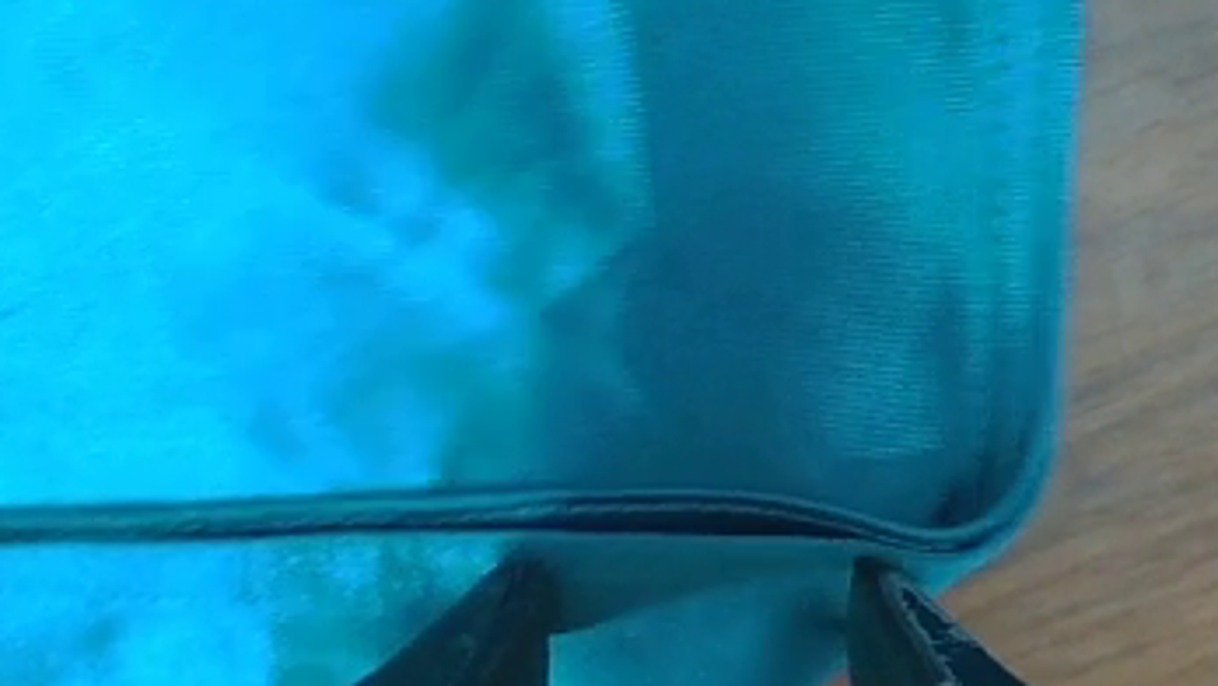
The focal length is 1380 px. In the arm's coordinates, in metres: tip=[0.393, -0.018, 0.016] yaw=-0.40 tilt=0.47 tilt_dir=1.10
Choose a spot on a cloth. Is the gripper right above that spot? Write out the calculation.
Cloth: pixel (264, 96)
Where the gripper would land: (693, 586)
Offset right in the image ≈ -0.039 m
Offset up in the image ≈ 0.054 m
Image right, in the arm's axes = (cos(yaw), sin(yaw)) = (cos(-0.40), sin(-0.40)) = (0.921, -0.389)
Image up, in the arm's axes = (-sin(yaw), cos(yaw)) = (0.389, 0.921)
Move = offset right · image right + offset up · image up = -0.039 · (0.921, -0.389) + 0.054 · (0.389, 0.921) = (-0.015, 0.065) m
Target = tip + move = (0.393, -0.018) + (-0.015, 0.065) = (0.378, 0.047) m
Distance to move = √((-0.015)² + 0.065²) = 0.067 m
Lined up (within 0.02 m)? 0.067 ≥ 0.02, so no
